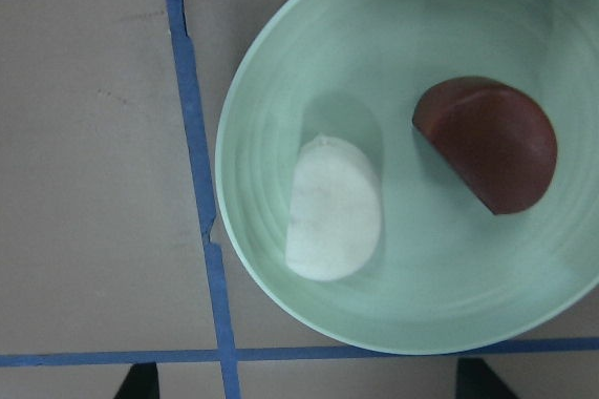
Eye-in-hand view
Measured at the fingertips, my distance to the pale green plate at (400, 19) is 15.0cm.
